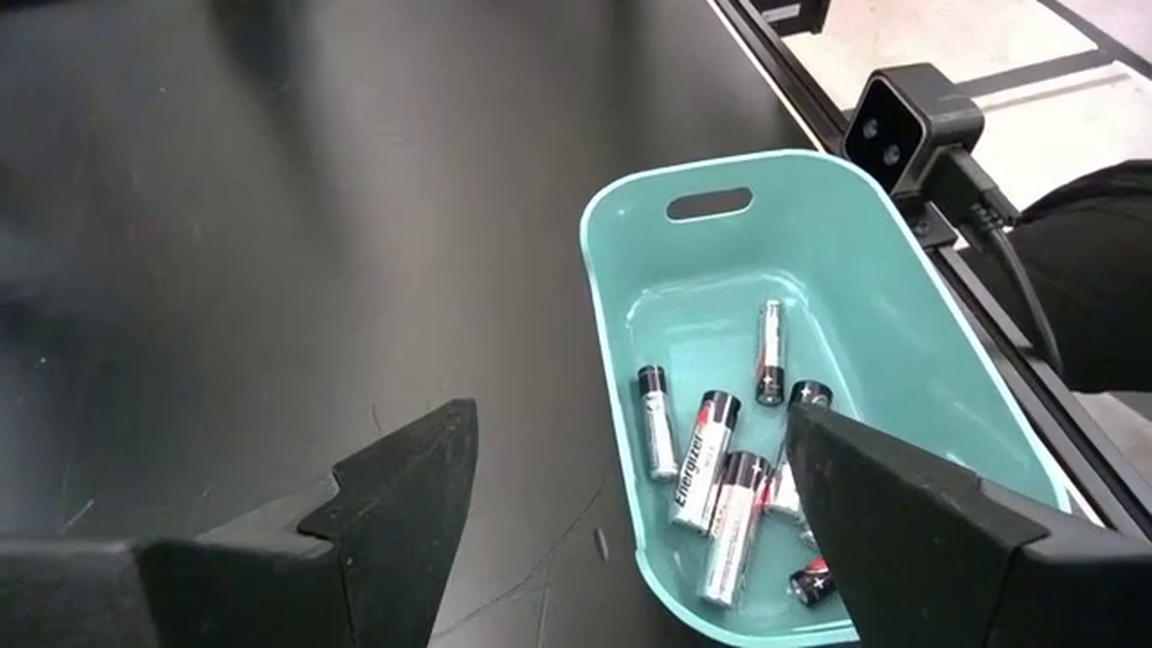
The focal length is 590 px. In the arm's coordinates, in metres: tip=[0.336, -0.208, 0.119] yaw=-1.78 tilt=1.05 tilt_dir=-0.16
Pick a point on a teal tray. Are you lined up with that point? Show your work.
Teal tray: pixel (720, 171)
Going straight down, the gripper lands at: (639, 598)
Gap right in the image ≈ 0.037 m
Gap up in the image ≈ 0.128 m
Image right, in the arm's axes = (cos(yaw), sin(yaw)) = (cos(-1.78), sin(-1.78)) = (-0.208, -0.978)
Image up, in the arm's axes = (-sin(yaw), cos(yaw)) = (0.978, -0.208)
Move = gap right · image right + gap up · image up = 0.037 · (-0.208, -0.978) + 0.128 · (0.978, -0.208) = (0.117, -0.063) m
New position = tip + move = (0.336, -0.208) + (0.117, -0.063) = (0.453, -0.271) m
Distance to move = √(0.117² + (-0.063)²) = 0.133 m
Lined up (within 0.02 m)? 0.133 ≥ 0.02, so no
